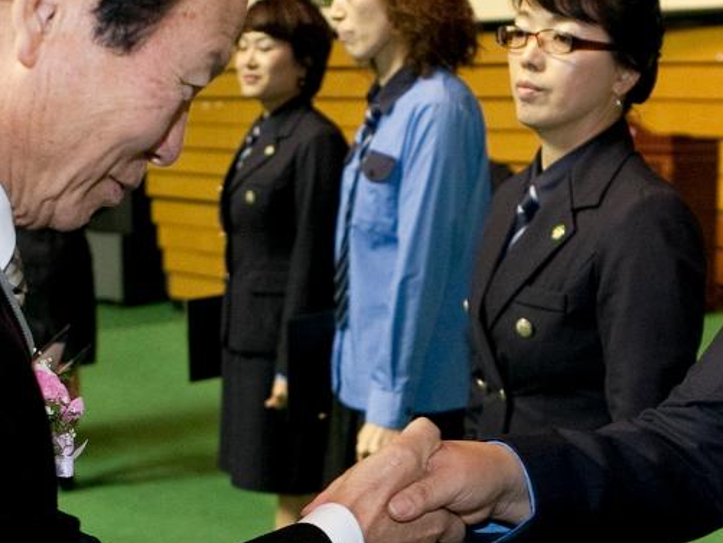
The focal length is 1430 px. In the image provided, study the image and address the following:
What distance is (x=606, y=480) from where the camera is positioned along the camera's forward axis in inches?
67.0

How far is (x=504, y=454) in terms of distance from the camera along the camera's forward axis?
1710 mm

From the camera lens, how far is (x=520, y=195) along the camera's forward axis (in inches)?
102

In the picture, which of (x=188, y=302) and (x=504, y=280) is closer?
(x=504, y=280)

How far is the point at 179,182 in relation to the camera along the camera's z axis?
11.3 meters

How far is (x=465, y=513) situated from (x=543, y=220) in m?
0.86

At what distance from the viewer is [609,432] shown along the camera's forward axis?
1.76 meters

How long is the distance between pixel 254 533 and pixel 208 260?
5909mm

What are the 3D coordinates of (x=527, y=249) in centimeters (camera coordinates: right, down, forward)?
(28, -4, 244)

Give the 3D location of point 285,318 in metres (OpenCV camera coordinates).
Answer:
(-0.21, 0.13, 4.00)

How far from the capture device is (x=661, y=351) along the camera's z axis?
2.23 meters

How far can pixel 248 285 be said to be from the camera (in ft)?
13.9

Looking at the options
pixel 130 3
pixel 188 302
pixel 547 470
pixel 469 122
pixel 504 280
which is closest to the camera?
pixel 130 3

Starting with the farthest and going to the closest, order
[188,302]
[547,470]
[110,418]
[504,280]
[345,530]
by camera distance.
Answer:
[110,418]
[188,302]
[504,280]
[547,470]
[345,530]

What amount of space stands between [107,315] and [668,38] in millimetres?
4539

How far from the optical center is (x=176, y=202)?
11.3 metres

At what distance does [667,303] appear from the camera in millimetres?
2256

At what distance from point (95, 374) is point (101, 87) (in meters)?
7.15

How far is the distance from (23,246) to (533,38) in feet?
10.6

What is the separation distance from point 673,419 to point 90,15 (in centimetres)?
92

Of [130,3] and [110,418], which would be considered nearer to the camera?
[130,3]

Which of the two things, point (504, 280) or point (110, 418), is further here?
point (110, 418)

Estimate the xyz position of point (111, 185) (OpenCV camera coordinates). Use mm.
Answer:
(-231, -79, 1347)
